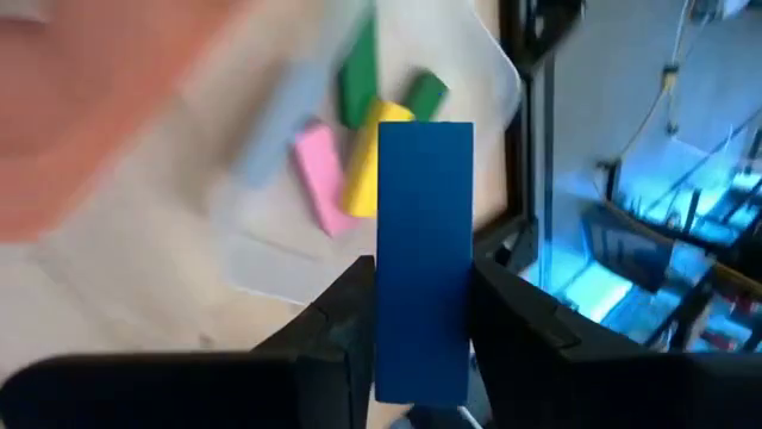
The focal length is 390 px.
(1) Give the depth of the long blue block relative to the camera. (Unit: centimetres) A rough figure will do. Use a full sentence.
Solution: The long blue block sits 9 cm from the camera.
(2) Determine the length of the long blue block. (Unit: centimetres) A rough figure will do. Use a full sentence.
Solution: The length of the long blue block is about 7 cm.
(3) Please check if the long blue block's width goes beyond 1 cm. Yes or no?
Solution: yes
